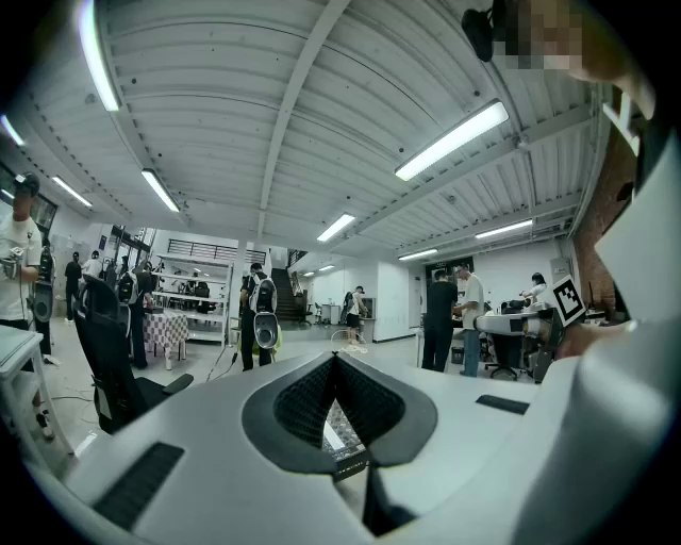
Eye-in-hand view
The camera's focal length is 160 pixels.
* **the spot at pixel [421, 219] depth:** 10.1ft
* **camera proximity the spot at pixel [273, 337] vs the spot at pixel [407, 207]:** The spot at pixel [273, 337]
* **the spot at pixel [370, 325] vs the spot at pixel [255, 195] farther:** The spot at pixel [370, 325]
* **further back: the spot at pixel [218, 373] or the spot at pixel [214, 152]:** The spot at pixel [218, 373]
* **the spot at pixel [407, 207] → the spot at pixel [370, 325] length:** 11.0ft
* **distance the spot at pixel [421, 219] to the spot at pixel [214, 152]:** 12.3ft
